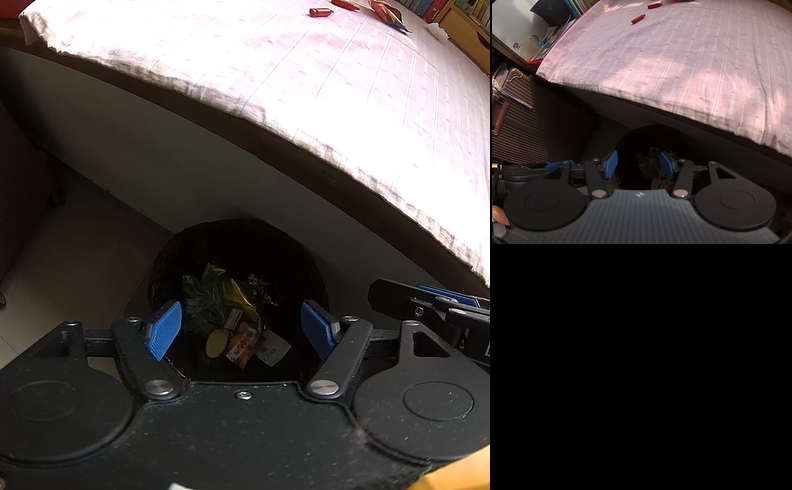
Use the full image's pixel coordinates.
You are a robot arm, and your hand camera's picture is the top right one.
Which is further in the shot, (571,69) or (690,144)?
(690,144)

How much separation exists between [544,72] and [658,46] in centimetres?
35.2

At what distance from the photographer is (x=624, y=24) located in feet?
1.047

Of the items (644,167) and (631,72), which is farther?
(644,167)

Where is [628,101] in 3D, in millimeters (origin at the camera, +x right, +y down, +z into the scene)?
(-20, -30, 230)

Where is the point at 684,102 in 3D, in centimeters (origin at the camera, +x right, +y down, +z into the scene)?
(6.0, -2.3, 18.2)

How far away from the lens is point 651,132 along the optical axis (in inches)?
19.39

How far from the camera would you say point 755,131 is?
0.133 m

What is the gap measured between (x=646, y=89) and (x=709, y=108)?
99 mm

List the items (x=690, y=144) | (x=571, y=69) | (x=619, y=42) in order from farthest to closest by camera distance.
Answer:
(x=690, y=144) > (x=571, y=69) > (x=619, y=42)

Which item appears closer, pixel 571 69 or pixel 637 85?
pixel 637 85

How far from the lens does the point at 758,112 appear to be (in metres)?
0.138

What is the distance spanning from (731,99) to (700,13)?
244 mm

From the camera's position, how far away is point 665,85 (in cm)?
20.4

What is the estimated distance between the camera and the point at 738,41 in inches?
7.19

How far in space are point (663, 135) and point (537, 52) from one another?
672 mm

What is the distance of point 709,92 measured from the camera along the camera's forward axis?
0.573 ft

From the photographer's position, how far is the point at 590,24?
40.8cm

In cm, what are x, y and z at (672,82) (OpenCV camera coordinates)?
(4.8, -5.6, 20.2)

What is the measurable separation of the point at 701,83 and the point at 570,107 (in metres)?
0.802

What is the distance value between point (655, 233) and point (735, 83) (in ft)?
0.673

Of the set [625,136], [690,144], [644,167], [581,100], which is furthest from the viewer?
[581,100]
